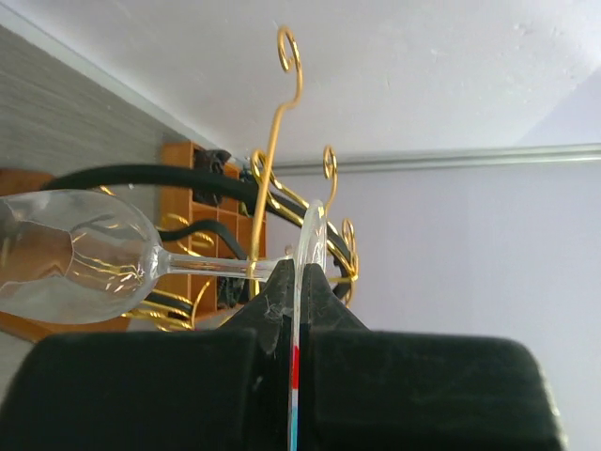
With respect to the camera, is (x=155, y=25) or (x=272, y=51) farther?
(x=272, y=51)

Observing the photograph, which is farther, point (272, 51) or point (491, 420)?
point (272, 51)

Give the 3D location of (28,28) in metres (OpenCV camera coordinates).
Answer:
(-0.251, -0.183, 0.336)

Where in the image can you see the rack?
(272, 145)

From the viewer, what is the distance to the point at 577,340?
74.0 centimetres

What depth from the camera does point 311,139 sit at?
0.712 meters

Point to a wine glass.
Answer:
[70, 255]

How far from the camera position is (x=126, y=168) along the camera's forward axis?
22.2cm

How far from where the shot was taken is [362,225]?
850mm

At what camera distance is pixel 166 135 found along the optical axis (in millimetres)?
548

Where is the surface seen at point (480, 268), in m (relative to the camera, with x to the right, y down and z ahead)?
(0.387, 0.089, 0.790)

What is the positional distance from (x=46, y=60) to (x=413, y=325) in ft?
2.534

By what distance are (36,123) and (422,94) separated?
46.5cm

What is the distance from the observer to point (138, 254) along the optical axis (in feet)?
0.573

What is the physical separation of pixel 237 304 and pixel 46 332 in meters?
0.362

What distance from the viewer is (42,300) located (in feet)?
0.537

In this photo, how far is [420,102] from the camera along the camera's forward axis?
548 millimetres

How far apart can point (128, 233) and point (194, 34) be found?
0.286 metres

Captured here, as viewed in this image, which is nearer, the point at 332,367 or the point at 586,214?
the point at 332,367
